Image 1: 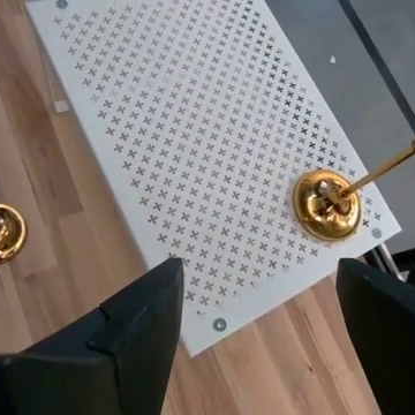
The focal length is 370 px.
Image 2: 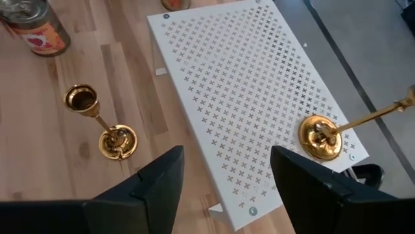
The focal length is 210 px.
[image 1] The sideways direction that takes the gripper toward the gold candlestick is right.
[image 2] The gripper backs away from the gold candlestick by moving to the right.
